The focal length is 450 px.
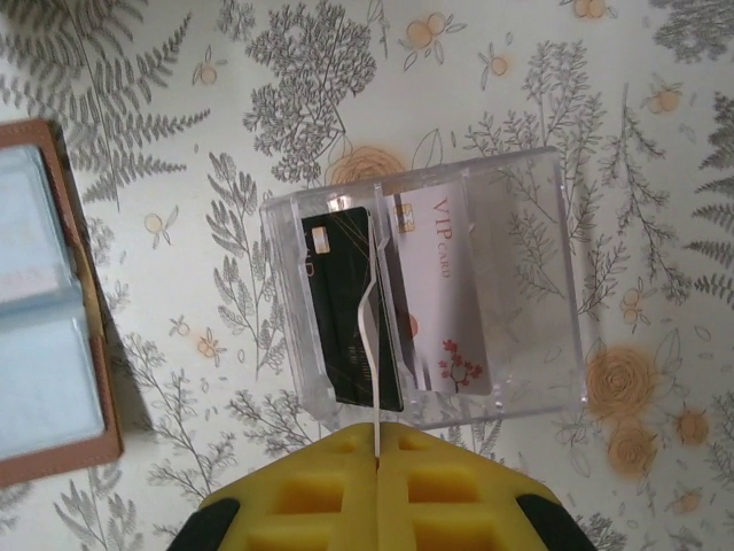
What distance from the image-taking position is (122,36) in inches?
7.91

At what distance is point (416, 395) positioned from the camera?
19.6 centimetres

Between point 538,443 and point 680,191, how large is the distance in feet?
0.516

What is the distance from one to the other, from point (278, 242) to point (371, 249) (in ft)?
0.200

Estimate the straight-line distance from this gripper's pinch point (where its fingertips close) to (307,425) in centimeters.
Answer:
14.6

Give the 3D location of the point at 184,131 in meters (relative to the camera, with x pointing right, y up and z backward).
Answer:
(-0.087, 0.067, -0.208)

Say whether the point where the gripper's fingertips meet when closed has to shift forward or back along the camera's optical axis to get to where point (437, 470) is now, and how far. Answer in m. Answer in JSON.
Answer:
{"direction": "back", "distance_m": 0.022}

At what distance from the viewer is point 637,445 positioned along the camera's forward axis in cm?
25.2

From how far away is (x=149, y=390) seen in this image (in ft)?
0.715

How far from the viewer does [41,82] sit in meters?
0.199

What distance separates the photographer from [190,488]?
0.225 metres

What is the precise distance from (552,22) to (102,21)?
0.701 feet

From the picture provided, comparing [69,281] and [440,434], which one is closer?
[69,281]

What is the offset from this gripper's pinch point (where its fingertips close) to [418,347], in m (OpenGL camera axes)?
(0.019, 0.005, -0.096)

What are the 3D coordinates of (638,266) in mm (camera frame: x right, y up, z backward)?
(145, 4, -241)

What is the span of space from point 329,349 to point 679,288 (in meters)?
0.196

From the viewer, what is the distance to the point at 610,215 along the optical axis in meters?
0.236

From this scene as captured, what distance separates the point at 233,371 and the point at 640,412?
224 millimetres

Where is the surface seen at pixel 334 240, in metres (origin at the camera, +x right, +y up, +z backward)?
(-0.015, 0.014, -0.183)

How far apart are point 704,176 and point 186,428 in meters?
0.303

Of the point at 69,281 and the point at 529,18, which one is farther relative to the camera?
the point at 529,18

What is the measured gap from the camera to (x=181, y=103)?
20.7cm

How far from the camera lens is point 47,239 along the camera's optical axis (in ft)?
0.645

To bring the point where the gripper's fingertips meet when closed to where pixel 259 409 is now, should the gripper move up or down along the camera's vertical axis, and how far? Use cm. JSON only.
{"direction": "down", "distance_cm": 3.2}

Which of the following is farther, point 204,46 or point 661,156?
point 661,156
